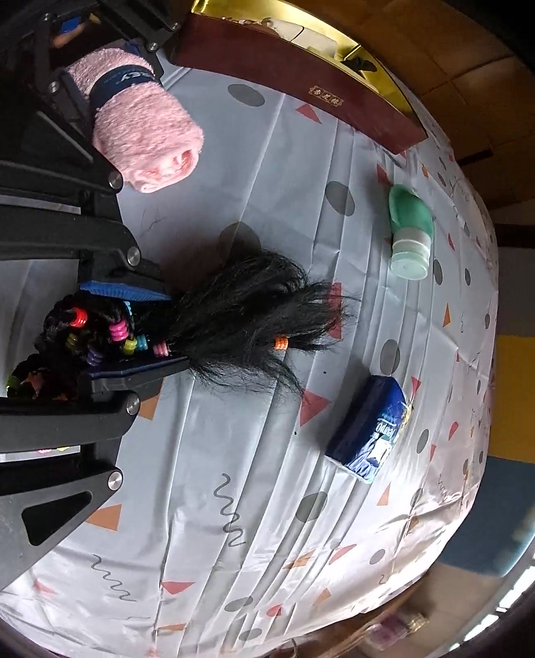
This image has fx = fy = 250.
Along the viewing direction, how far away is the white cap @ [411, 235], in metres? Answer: 0.168
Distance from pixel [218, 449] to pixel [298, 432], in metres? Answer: 0.054
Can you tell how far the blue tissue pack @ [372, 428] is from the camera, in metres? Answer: 0.149
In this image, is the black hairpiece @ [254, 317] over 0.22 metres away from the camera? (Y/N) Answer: N
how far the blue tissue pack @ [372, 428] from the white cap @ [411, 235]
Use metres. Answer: 0.155
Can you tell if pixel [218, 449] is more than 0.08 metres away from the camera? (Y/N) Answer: Y
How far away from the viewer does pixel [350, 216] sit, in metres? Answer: 0.173
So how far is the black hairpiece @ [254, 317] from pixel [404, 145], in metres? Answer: 0.289
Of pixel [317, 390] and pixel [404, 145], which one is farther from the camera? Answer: pixel [404, 145]
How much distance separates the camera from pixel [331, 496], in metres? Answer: 0.166
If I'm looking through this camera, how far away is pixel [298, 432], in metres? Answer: 0.153
